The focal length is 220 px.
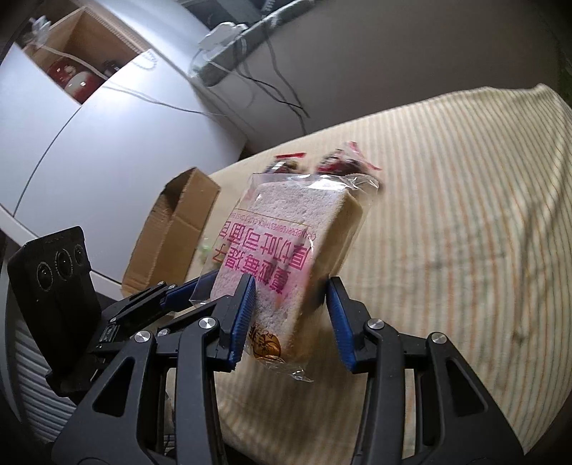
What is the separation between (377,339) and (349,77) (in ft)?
2.009

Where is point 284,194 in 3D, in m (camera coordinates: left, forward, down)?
(0.002, 0.144, -0.022)

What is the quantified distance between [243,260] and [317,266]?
5.0 centimetres

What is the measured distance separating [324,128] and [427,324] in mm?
656

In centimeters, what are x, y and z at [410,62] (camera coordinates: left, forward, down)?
(-31.5, 37.7, -41.6)

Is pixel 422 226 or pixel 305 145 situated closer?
pixel 422 226

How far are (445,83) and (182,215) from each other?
2.310 ft

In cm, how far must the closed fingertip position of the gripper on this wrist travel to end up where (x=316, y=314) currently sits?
2.3

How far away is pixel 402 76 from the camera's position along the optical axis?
1.377 feet

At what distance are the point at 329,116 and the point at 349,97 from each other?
9.5 cm

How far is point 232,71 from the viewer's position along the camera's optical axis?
0.520 metres

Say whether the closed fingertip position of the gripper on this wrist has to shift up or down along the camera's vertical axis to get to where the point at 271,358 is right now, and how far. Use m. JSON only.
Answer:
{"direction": "down", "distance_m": 0.035}

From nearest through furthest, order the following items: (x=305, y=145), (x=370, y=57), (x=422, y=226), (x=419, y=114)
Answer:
(x=422, y=226)
(x=419, y=114)
(x=305, y=145)
(x=370, y=57)

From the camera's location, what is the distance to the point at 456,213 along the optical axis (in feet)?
0.498

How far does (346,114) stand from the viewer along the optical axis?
587mm

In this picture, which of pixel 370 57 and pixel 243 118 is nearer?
pixel 370 57

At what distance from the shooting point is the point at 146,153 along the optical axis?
47.3 cm

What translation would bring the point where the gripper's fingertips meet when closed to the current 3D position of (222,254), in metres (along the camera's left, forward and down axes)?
(0.048, 0.024, -0.017)

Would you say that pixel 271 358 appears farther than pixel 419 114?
No

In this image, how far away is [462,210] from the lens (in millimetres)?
148

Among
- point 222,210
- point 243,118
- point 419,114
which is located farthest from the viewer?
point 243,118

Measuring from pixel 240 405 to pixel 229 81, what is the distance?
75.3 cm

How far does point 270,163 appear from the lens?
13.74 inches

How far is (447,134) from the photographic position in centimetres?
18.5

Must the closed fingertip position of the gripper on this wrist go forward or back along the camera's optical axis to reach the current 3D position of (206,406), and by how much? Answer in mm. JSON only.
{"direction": "back", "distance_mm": 89}

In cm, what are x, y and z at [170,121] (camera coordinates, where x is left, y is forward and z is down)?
(34.2, 53.0, -31.0)

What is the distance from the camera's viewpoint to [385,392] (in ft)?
0.147
